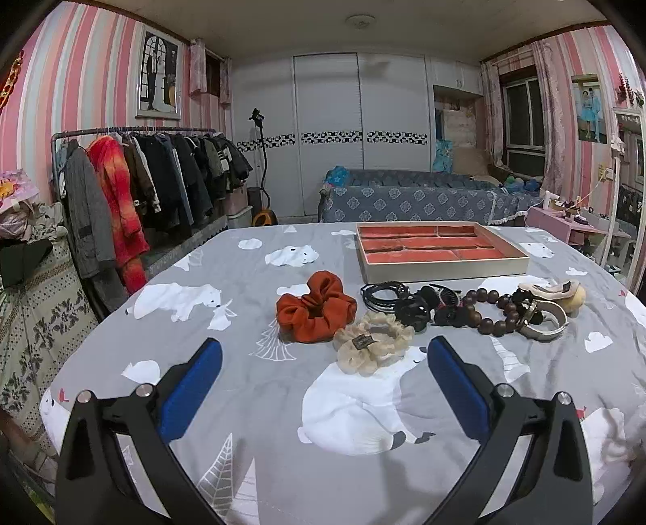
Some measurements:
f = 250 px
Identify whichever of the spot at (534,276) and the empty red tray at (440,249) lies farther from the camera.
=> the empty red tray at (440,249)
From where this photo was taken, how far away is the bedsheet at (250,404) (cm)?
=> 19.4 cm
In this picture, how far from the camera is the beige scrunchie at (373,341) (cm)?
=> 24.2 cm
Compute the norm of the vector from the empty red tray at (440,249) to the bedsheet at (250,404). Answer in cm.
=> 46.4 cm
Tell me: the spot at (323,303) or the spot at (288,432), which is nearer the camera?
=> the spot at (288,432)
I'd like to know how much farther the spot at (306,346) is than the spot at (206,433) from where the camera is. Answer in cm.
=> 10.9 cm
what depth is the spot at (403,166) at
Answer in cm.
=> 329.3 cm
